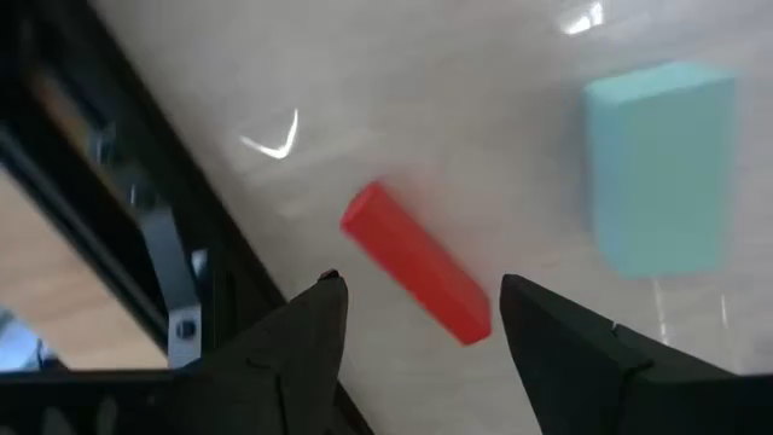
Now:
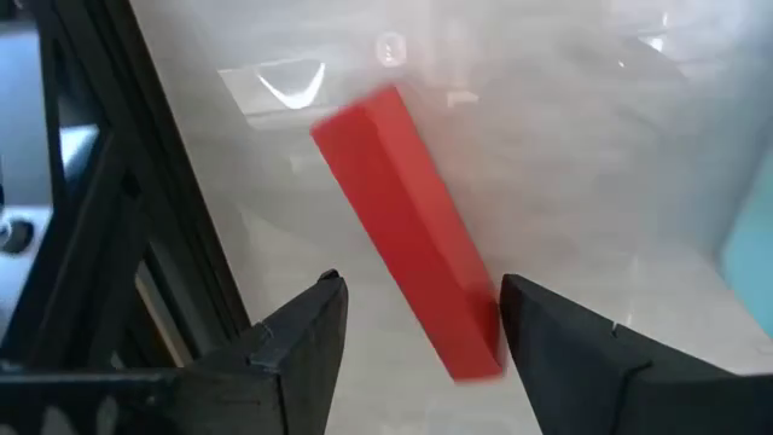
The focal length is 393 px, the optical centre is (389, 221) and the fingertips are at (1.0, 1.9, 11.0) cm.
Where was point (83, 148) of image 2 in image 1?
[201, 264]
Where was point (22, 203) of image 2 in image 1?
[179, 306]
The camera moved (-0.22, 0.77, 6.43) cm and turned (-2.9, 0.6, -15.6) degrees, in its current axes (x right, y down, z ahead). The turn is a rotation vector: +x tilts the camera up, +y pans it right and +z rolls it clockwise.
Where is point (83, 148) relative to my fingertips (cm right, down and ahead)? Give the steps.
Same point in image 1: (201, 264)
Lens distortion: small
Corrected for the turn = (201, 264) rotated by (2.9, -0.6, 15.6) degrees = (194, 192)
Shift in x = 194 − 83 = 111 px
Pixels from centre = 194 − 389 = -195 px
Depth = (focal length × move right − pixels from centre × move ahead) ÷ shift = (393 × (-0.22) − (-195) × 6.43) ÷ 111 = (-86.46 − (-1253.85)) ÷ 111 = 1167.39 ÷ 111 = 10.5 cm
Right of the camera = (x − centre x) × depth ÷ focal length = (83 − 389) × 10.5 ÷ 393 = -8.2 cm
Down from the camera = (y − centre y) × depth ÷ focal length = (148 − 221) × 10.5 ÷ 393 = -2.0 cm
Offset = (right, down, depth) − fingertips = (-8.2, -2.0, 10.5) − (1.0, 1.9, 11.0) = (-9.2, -3.9, -0.5) cm
If I closed now, would that point be between the fingertips? no
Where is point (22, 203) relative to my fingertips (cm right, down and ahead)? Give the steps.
Same point in image 1: (179, 306)
Lens distortion: small
Corrected for the turn = (179, 306) rotated by (2.9, -0.6, 15.6) degrees = (163, 226)
Shift in x = 163 − 22 = 141 px
Pixels from centre = 163 − 389 = -226 px
Depth = (focal length × move right − pixels from centre × move ahead) ÷ shift = (393 × (-0.22) − (-226) × 6.43) ÷ 141 = (-86.46 − (-1453.18)) ÷ 141 = 1366.72 ÷ 141 = 9.7 cm
Right of the camera ≈ -9.2 cm
Down from the camera ≈ -0.4 cm
Offset = (right, down, depth) − fingertips = (-9.2, -0.4, 9.7) − (1.0, 1.9, 11.0) = (-10.2, -2.3, -1.3) cm
If I closed now, would that point be between the fingertips? no
